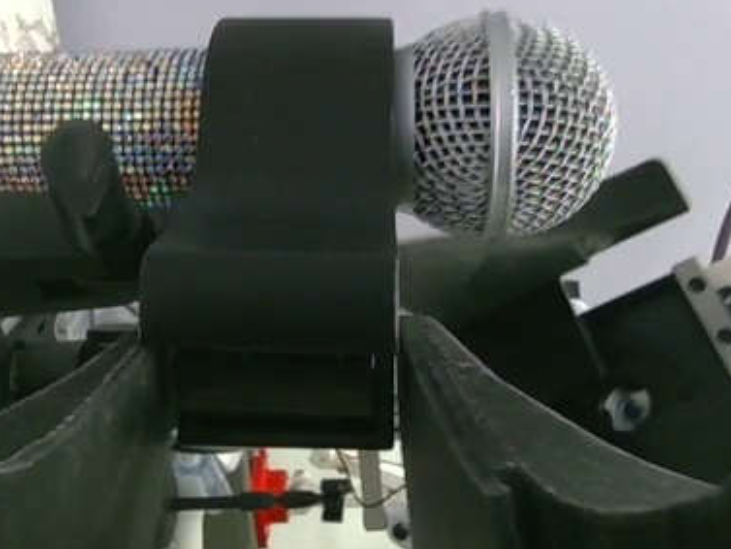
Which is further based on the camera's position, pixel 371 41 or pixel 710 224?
pixel 710 224

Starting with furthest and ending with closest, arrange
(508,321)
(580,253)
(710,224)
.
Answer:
(710,224)
(508,321)
(580,253)

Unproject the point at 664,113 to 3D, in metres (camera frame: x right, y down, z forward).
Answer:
(0.315, -0.171, 0.810)

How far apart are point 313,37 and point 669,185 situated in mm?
158

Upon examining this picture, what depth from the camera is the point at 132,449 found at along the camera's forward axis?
0.109m

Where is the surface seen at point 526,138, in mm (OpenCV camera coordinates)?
(32, -27, 150)

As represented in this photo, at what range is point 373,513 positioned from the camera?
101.2 cm

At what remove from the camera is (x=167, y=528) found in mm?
962

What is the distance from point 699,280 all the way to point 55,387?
228 millimetres

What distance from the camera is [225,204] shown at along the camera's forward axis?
0.140 metres

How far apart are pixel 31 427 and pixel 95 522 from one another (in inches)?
0.55

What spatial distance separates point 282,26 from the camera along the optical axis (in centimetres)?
15.7

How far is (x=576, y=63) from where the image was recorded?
15.4 centimetres

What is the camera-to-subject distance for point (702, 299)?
0.263 metres

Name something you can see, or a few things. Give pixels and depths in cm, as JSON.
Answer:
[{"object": "glittery microphone", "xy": [495, 152], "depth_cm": 14.9}]

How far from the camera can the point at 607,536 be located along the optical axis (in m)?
0.047

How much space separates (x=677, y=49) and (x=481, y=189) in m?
0.725

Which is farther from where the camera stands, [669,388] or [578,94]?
[669,388]
